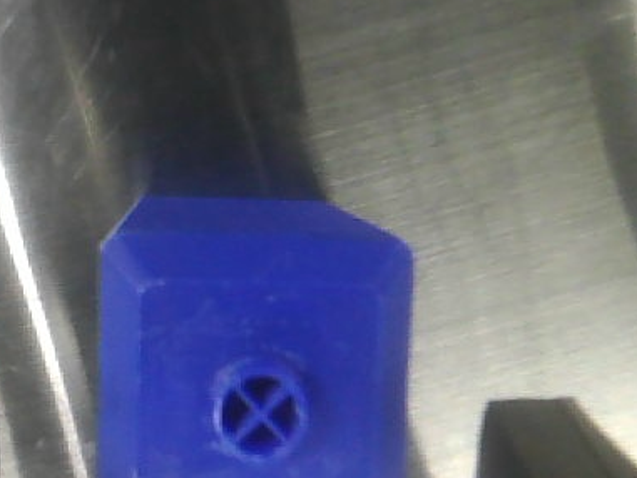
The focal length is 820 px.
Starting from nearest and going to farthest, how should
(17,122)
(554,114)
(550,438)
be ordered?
1. (550,438)
2. (17,122)
3. (554,114)

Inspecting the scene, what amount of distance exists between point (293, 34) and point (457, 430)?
0.096m

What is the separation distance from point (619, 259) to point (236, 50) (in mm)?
98

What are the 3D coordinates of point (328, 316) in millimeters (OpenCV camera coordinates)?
(1, 10, 108)

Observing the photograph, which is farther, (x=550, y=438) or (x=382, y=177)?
(x=382, y=177)

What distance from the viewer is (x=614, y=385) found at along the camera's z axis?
0.197 m

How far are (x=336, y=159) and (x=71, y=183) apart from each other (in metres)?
0.058

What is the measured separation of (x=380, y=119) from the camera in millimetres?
183

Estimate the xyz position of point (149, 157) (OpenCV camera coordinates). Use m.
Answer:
(-0.036, -0.017, 0.175)

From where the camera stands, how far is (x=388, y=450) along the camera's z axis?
111 mm

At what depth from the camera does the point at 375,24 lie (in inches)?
7.16

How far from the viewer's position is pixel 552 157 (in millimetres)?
191

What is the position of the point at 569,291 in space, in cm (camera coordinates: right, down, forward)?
(5.6, 1.2, 19.4)

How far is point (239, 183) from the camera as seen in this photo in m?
0.177

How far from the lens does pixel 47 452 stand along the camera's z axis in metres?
0.175

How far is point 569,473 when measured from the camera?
9.4 centimetres

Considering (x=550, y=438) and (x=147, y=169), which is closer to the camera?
(x=550, y=438)

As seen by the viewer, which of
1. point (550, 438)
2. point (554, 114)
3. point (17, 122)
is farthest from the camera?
point (554, 114)

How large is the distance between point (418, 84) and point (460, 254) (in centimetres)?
3.9

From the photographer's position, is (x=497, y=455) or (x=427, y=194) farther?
(x=427, y=194)

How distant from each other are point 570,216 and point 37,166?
11.8 centimetres

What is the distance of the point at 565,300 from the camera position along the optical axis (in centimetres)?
19.4
